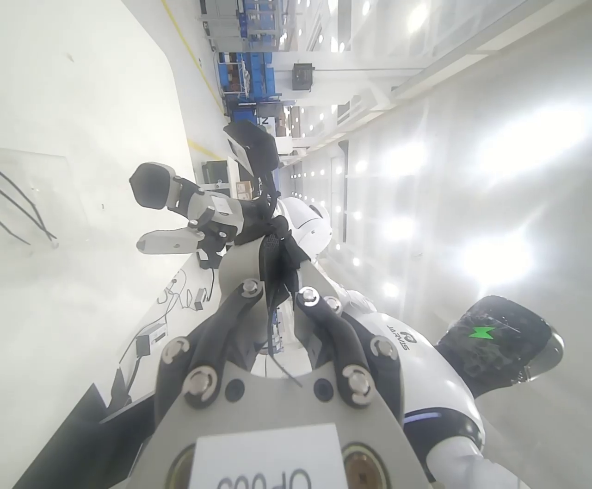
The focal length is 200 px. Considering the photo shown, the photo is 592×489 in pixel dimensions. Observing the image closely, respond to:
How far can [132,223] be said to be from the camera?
0.398m

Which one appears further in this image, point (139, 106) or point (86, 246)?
point (139, 106)

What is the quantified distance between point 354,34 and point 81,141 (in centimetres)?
642.0

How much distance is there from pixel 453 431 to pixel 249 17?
6.078 meters

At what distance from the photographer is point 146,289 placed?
419mm

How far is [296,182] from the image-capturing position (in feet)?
23.364

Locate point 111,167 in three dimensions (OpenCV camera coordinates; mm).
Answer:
(-297, -130, 354)

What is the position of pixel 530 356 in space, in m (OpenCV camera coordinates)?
(0.549, 0.254, 0.461)

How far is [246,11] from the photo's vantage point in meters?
3.978

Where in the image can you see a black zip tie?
(271,327)

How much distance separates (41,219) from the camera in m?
0.234

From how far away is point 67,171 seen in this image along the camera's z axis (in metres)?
0.272

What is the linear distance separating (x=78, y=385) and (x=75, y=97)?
0.390 metres

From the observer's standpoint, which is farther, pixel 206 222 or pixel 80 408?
pixel 80 408

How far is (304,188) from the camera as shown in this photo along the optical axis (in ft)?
23.494

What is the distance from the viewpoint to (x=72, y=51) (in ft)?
0.980

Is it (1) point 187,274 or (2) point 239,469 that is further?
(1) point 187,274

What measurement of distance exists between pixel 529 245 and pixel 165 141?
4420 millimetres
